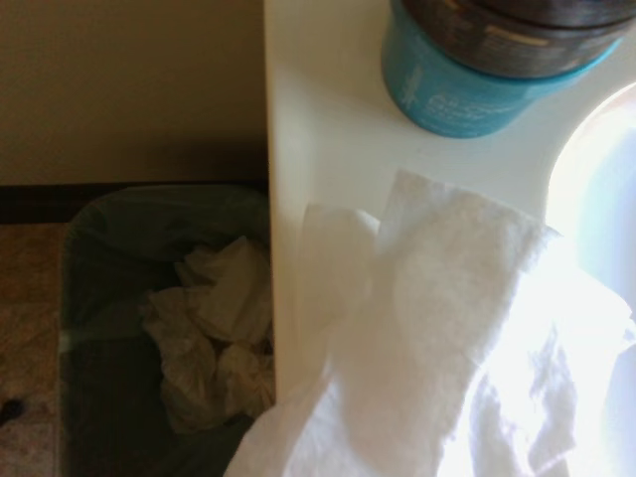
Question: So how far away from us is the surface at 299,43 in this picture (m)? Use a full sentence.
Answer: Along the camera's viewing axis, the surface at 299,43 is 0.240 m out.

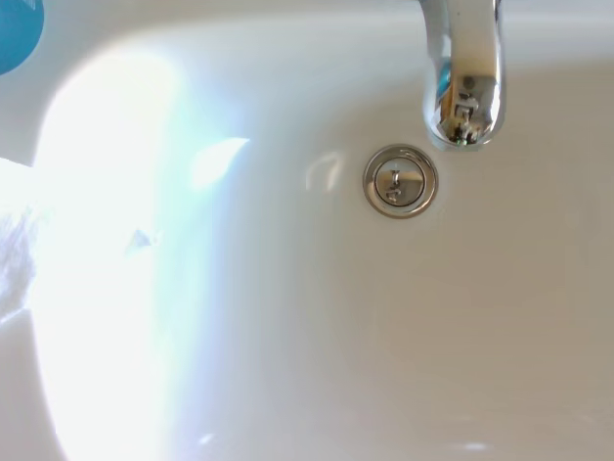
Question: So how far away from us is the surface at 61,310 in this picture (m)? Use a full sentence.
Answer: Along the camera's viewing axis, the surface at 61,310 is 0.293 m out.

